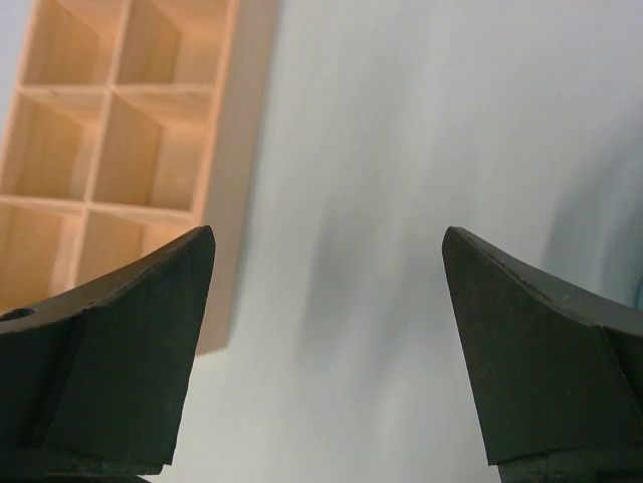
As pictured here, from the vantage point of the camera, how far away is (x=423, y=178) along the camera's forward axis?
288 mm

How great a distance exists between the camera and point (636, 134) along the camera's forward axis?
266mm

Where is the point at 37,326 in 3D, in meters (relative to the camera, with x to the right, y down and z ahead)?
(-0.044, 0.013, 0.060)

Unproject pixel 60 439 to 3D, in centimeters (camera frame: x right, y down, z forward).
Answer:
(-4.4, 3.3, 6.6)

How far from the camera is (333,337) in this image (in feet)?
0.88

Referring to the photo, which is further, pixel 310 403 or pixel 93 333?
pixel 310 403

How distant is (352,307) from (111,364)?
8.00 inches

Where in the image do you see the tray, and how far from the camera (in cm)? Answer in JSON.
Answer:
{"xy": [216, 172], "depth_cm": 24.9}

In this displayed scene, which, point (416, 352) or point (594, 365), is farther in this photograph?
point (416, 352)

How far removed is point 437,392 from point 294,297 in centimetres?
11.4

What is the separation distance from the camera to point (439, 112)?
30.0cm

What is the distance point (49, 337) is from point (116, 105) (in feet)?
0.83

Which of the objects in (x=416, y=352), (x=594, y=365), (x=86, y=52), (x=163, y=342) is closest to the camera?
(x=594, y=365)

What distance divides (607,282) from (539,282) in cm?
19.5

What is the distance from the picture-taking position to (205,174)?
24.0 centimetres

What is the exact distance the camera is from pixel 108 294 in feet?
0.27

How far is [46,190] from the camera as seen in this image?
0.979 ft

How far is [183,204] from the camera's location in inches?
11.72
